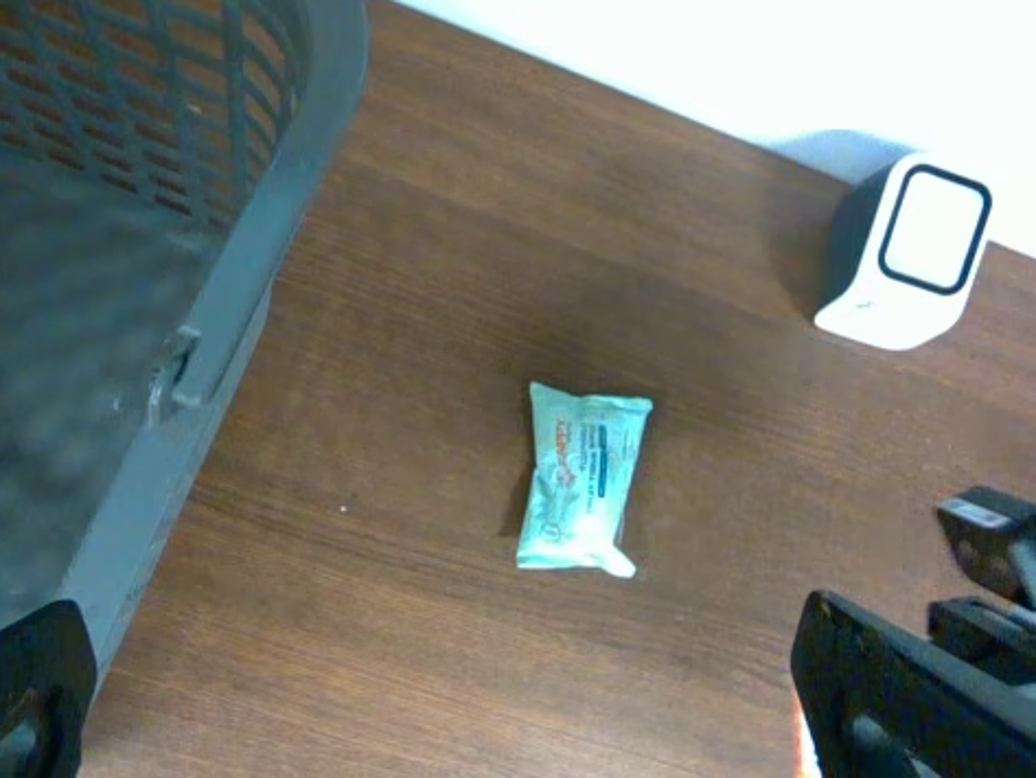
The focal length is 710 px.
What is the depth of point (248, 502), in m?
0.47
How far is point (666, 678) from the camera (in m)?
0.49
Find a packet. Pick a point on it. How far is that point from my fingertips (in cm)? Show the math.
Where the fingertips would meet: pixel (441, 638), depth ≈ 9.5 cm
Packet: pixel (590, 426), depth ≈ 49.2 cm
Forward = object depth − fingertip depth = 49.2 − 9.5 = 39.7 cm
Right of the fingertips ≈ 9.9 cm
Down from the fingertips ≈ -0.6 cm
Distance = √(forward² + right² + down²) = √(39.7² + 9.9² + (-0.6)²) = 40.9 cm
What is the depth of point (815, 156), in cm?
59.0
